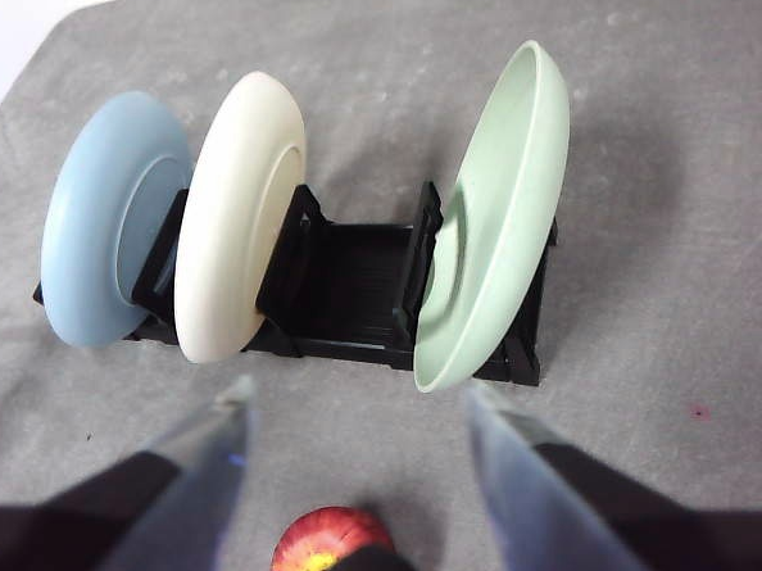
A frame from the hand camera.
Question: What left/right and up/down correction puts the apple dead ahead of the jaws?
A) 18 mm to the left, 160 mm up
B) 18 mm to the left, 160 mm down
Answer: B

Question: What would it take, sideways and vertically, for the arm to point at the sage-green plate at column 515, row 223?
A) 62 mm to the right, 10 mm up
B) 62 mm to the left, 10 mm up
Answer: A

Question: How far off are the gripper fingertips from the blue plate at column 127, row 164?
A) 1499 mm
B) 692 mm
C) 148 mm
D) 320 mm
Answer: D

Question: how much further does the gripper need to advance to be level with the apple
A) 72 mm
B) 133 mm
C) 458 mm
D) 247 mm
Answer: B

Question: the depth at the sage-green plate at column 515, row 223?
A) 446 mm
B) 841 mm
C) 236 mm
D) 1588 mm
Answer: C

